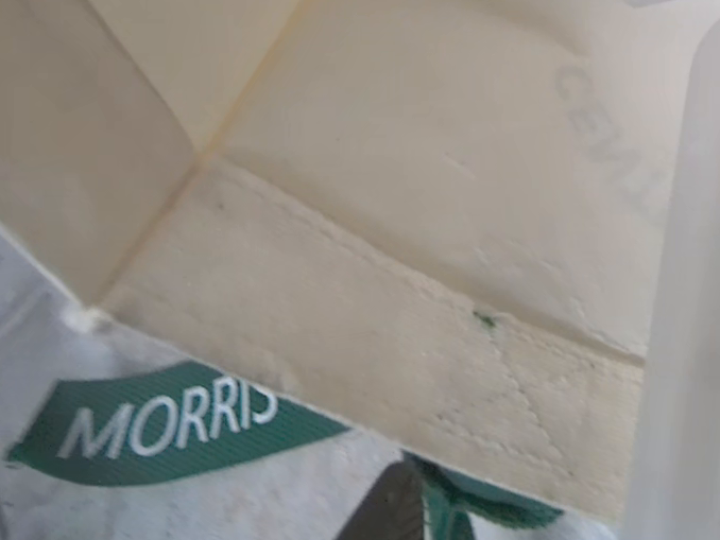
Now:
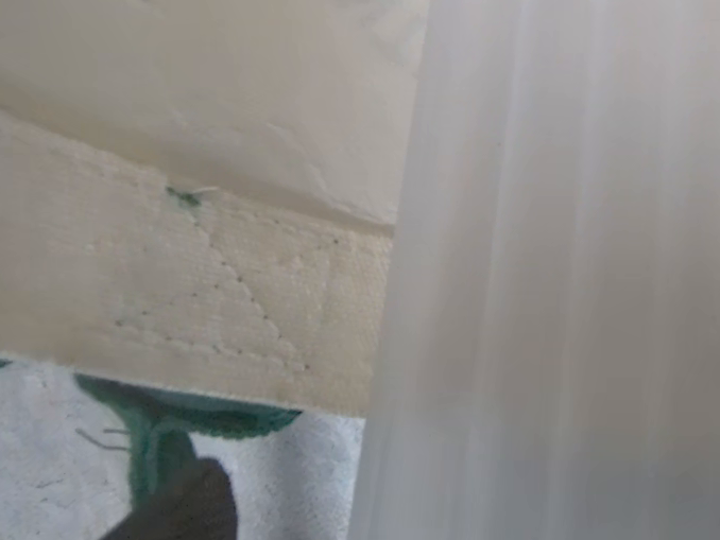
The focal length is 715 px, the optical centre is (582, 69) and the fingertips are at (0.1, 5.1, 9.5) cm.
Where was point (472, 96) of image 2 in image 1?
[711, 248]
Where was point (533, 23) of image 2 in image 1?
out of view
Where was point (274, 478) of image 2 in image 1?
out of view
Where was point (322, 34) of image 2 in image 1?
[580, 186]
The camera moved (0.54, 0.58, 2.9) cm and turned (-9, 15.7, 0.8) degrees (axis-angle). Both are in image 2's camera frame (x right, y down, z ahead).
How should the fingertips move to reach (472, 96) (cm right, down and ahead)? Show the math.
In image 1: (711, 248)
Lens distortion: small
With the camera's turn undone = (711, 248) rotated by (9, -15.7, -0.8) degrees = (514, 130)
Disparity in x = 514 - 472 = 42 px
Pixels from centre = 514 - 582 = -68 px
Depth = (focal length * move right - pixels from centre * move ahead) / disparity = (715 * 0.54 - (-68) * 2.9) / 42 = (386.1 - (-197.2)) / 42 = 583.3 / 42 = 13.9 cm
Right of the camera = (x - centre x) * depth / focal length = (472 - 582) * 13.9 / 715 = -2.1 cm
Down from the camera = (y - centre y) * depth / focal length = (96 - 69) * 13.9 / 715 = 0.5 cm
Offset = (right, down, depth) - fingertips = (-2.1, 0.5, 13.9) - (0.1, 5.1, 9.5) = (-2.2, -4.6, 4.4) cm
Would closing now pinch that exact spot? no
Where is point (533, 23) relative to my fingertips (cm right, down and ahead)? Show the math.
In image 1: out of view, so can't triangulate
Estimated depth: about 13.9 cm
Right of the camera = (x - centre x) * depth / focal length = (533 - 582) * 13.9 / 715 = -1.0 cm
Down from the camera = (y - centre y) * depth / focal length = (23 - 69) * 13.9 / 715 = -0.9 cm
Offset = (right, down, depth) - fingertips = (-1.0, -0.9, 13.9) - (0.1, 5.1, 9.5) = (-1.1, -6.0, 4.4) cm
Would closing now pinch that exact spot? no
